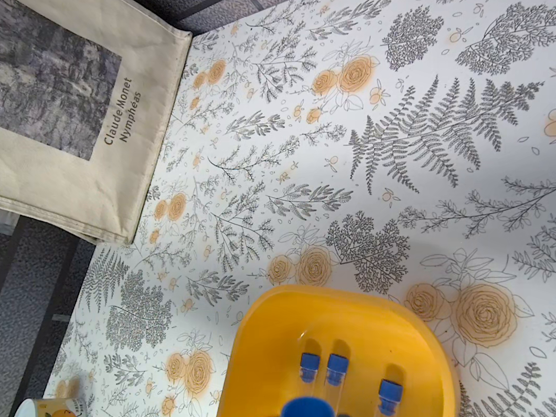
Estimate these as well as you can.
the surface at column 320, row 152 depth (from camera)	370 millimeters
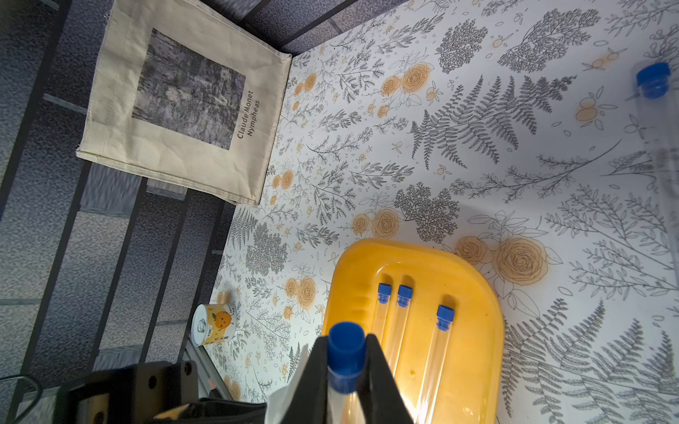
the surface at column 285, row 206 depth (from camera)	475 millimeters
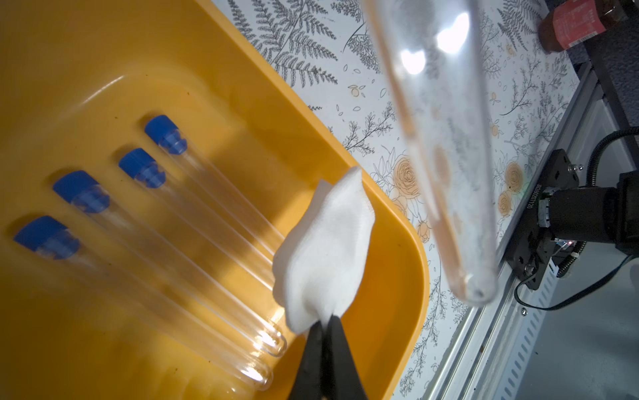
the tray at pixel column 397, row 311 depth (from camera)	152 millimeters
